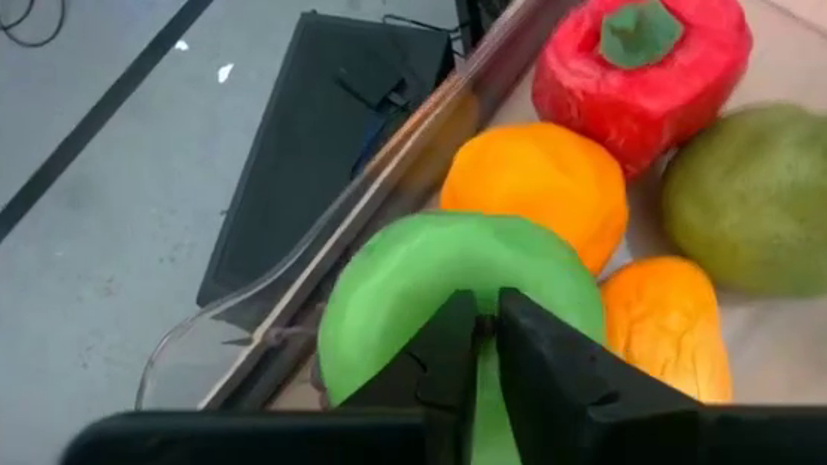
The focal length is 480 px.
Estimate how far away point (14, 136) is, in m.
1.346
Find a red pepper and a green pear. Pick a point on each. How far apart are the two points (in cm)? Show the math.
Red pepper: pixel (642, 57), depth: about 16.5 cm
Green pear: pixel (793, 201), depth: about 15.9 cm
Offset across the image: about 6.9 cm
Depth offset = 16.5 - 15.9 = 0.6 cm
Distance = sqrt(offset across the image^2 + depth offset^2) = sqrt(6.9^2 + 0.6^2) = 6.9 cm
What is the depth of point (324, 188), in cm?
63.3
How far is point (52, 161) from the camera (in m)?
1.309
